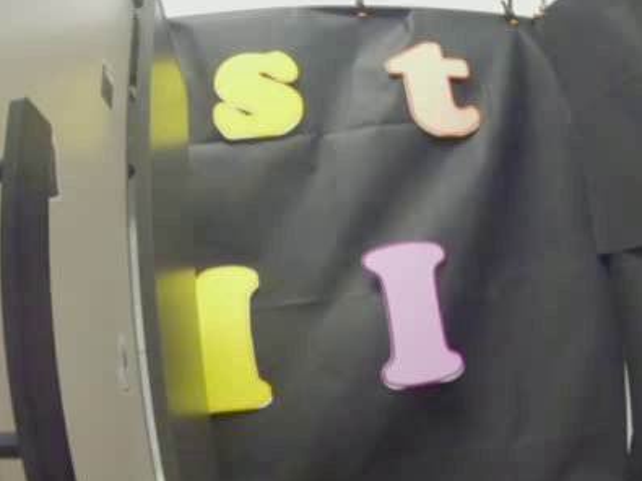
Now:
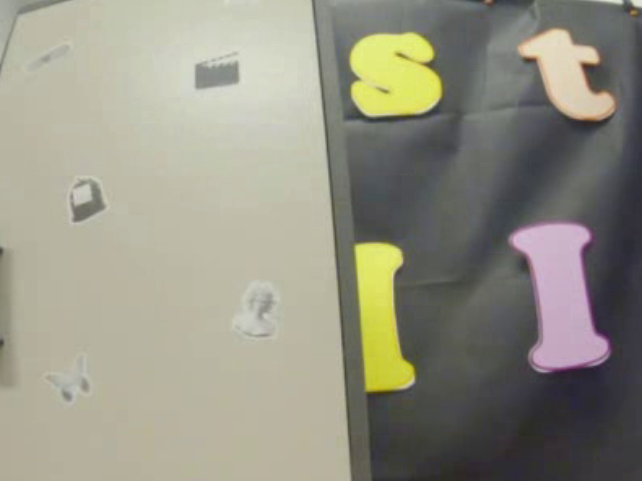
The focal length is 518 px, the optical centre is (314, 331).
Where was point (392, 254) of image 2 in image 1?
[248, 276]
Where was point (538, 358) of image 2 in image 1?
[390, 375]
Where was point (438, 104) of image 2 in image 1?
[298, 125]
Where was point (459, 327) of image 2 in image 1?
[314, 347]
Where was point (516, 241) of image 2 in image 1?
[368, 261]
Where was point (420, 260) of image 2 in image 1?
[276, 282]
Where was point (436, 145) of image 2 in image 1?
[295, 166]
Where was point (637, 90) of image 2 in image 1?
[508, 103]
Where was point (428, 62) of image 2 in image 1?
[291, 81]
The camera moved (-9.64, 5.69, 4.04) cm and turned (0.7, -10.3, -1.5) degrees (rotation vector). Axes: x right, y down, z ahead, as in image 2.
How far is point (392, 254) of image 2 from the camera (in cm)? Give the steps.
In image 1: (248, 276)
Lens distortion: too large to triangulate
Estimated depth ≈ 96.4 cm
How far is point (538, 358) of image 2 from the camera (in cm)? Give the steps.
In image 1: (390, 375)
Lens distortion: too large to triangulate
Estimated depth ≈ 88.4 cm
